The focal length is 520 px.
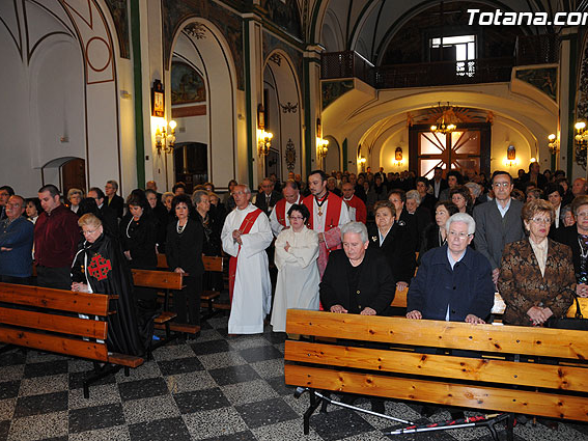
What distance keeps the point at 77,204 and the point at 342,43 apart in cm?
1532

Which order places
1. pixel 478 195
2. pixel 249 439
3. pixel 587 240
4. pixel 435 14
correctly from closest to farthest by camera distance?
1. pixel 249 439
2. pixel 587 240
3. pixel 478 195
4. pixel 435 14

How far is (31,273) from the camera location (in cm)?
574

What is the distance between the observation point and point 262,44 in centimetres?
1401

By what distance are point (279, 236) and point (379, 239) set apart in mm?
1105

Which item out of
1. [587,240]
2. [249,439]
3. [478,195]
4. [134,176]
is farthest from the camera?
[134,176]

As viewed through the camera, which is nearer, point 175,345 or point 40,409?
point 40,409

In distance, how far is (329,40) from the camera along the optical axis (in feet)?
64.7

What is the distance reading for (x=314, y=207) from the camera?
636 centimetres

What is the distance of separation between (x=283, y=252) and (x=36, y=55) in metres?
9.29

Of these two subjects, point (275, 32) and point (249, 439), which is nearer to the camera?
point (249, 439)

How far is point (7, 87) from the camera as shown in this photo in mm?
11575

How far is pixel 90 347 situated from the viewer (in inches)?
169

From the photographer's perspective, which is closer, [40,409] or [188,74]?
[40,409]

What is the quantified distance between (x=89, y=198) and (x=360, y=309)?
451cm

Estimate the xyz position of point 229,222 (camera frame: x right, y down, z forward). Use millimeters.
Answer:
(-753, 24, 6021)

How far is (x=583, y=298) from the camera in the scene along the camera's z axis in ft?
13.5

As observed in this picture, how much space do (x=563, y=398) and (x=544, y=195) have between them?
494 centimetres

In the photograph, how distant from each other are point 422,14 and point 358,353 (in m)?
22.5

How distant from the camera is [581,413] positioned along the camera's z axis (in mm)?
3154

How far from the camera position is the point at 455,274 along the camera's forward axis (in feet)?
11.9

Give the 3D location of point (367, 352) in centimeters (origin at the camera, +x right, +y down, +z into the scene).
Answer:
(50, 90, 352)

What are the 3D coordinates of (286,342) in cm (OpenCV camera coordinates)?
(-5, 89, 374)
